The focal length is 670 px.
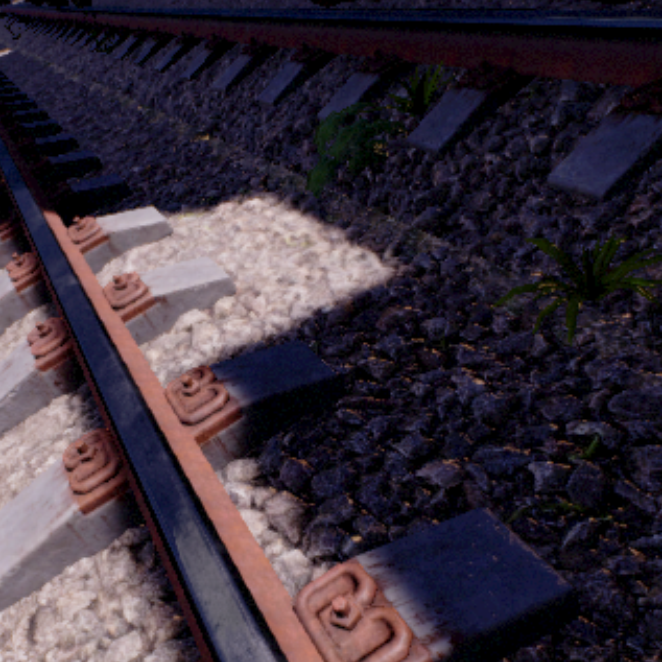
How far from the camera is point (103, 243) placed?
2.79m

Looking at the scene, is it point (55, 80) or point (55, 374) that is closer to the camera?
point (55, 374)

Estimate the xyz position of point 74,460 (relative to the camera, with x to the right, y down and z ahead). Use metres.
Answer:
(-0.64, 0.32, 1.56)

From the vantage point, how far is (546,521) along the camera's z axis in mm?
1306

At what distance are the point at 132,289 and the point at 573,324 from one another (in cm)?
135

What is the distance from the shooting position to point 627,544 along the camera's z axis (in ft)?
4.06

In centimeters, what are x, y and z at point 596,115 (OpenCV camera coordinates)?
(85, -69, 241)

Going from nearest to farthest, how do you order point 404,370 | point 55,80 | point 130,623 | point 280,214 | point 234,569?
1. point 234,569
2. point 130,623
3. point 404,370
4. point 280,214
5. point 55,80

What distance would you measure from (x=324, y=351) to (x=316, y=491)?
1.78 ft

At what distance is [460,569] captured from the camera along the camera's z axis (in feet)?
3.67

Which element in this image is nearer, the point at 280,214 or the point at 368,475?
the point at 368,475

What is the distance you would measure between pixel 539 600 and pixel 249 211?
7.42 feet

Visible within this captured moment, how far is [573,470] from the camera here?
140cm

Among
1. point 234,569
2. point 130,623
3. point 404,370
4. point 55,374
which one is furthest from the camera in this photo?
point 55,374

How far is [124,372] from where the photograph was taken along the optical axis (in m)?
1.53

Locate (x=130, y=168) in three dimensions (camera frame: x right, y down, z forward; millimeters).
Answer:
(-1221, -965, 4001)

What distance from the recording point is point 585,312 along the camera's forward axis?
6.03 ft

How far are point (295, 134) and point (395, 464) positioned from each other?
241 cm

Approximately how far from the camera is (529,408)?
1.59 meters

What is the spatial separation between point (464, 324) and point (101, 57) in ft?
23.5

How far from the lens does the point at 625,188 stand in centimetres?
209

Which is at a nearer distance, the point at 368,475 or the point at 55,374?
the point at 368,475

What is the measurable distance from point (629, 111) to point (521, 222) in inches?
17.4
